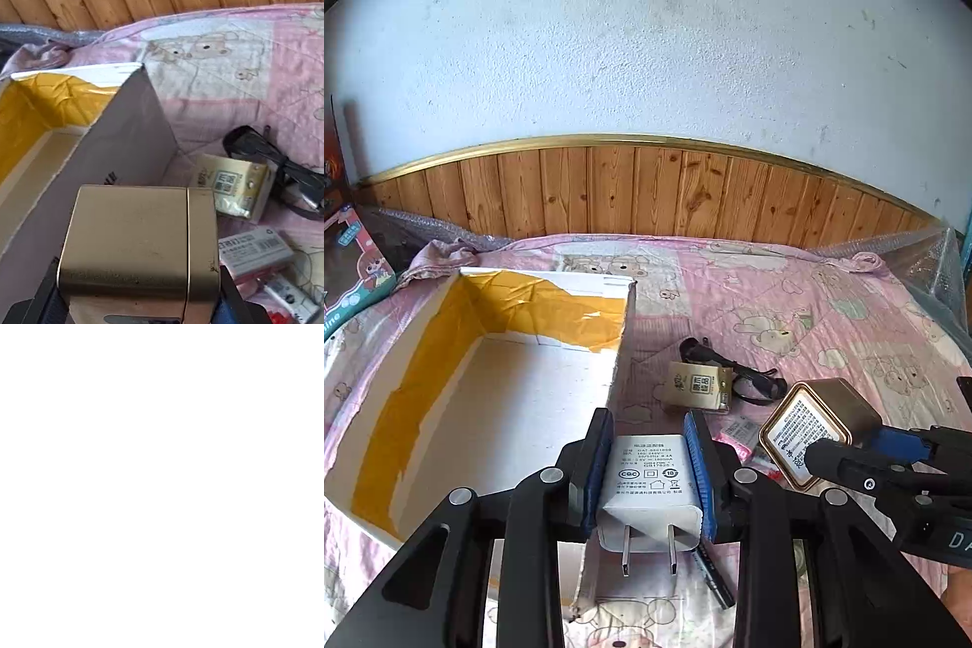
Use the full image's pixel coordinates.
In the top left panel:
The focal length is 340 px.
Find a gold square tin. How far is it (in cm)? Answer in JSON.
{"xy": [139, 254], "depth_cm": 10.4}
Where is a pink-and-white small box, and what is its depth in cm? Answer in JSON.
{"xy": [255, 253], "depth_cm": 24.9}
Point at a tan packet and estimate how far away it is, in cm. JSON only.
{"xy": [230, 181], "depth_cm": 30.1}
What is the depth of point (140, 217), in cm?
11.4
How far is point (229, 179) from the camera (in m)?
0.30
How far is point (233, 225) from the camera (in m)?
0.31
